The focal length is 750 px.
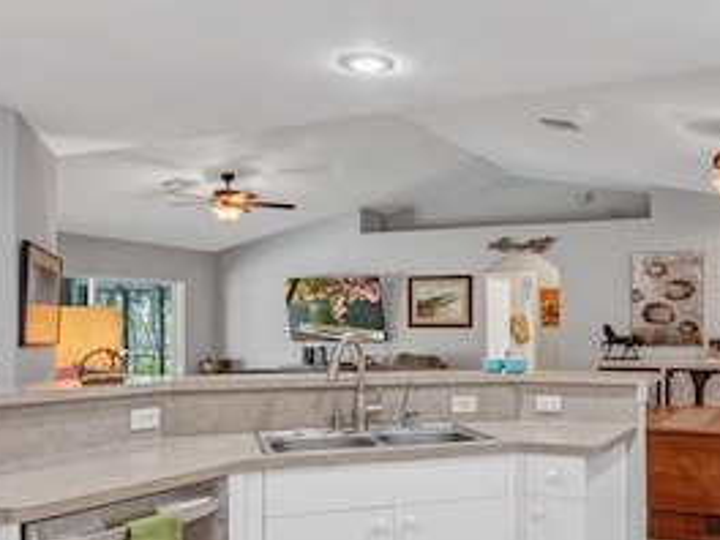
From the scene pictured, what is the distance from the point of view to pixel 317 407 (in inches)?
118

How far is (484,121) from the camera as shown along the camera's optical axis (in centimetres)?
573

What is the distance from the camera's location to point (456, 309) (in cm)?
864

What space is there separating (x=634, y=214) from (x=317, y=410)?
228 inches

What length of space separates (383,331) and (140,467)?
22.6ft

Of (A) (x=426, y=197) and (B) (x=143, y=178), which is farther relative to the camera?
(A) (x=426, y=197)

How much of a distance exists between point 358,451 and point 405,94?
196 centimetres

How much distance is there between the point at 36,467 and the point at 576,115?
13.0ft

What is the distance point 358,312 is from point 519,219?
223 cm

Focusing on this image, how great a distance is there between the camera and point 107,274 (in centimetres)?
930

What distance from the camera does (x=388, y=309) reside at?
907 cm

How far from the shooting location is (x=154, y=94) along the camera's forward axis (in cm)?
388

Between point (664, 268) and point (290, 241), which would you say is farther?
point (290, 241)

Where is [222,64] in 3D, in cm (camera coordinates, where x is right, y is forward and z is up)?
(-53, 343, 84)

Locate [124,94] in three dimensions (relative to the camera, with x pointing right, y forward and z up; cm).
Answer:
(-104, 388, 79)

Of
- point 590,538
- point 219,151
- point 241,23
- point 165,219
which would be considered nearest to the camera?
point 590,538

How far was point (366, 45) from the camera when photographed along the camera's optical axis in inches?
123

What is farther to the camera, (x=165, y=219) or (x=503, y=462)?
(x=165, y=219)

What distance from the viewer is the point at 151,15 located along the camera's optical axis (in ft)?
9.66

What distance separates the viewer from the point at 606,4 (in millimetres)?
2567

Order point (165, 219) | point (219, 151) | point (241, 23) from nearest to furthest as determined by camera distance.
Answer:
point (241, 23) < point (219, 151) < point (165, 219)

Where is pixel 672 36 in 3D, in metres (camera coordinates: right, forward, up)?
(1.20, 2.78, 0.88)

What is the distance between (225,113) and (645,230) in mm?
4907
